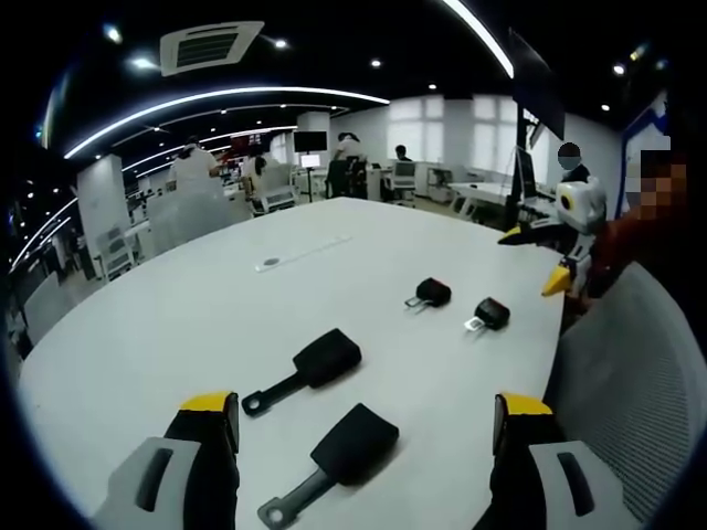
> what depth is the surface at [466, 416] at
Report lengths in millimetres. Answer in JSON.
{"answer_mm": 212}
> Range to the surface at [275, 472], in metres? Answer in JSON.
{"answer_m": 0.161}
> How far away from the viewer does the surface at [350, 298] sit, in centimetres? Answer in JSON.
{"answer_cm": 41.1}
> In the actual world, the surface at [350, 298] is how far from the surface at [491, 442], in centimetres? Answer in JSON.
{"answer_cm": 31.3}
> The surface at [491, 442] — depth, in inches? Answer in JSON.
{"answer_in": 7.1}
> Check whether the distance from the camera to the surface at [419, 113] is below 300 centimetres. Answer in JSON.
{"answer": false}
